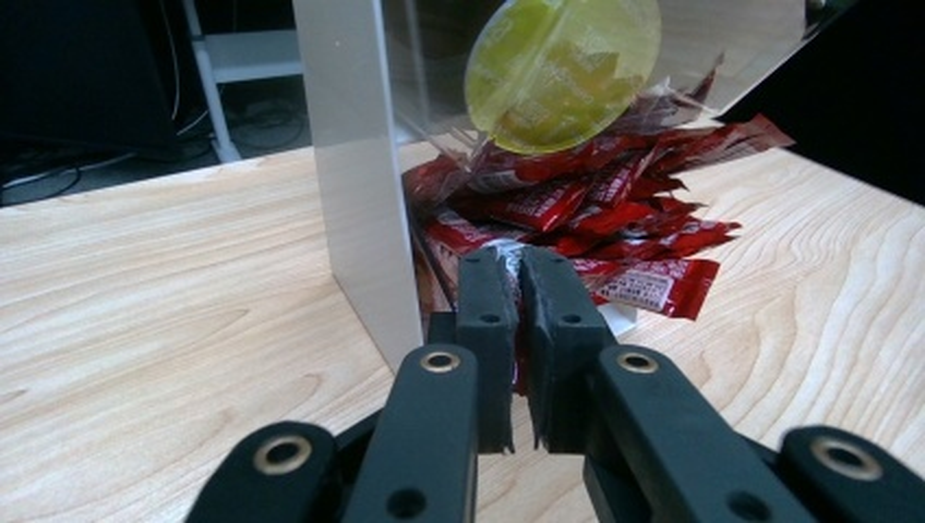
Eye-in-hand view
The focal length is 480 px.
physical length of the red sachet near (664, 286)	0.04 m
the red sachet near (664, 286) vs the yellow lid farther	the red sachet
range the yellow lid near (563, 55) to the red sachet near (664, 286)	0.09 m
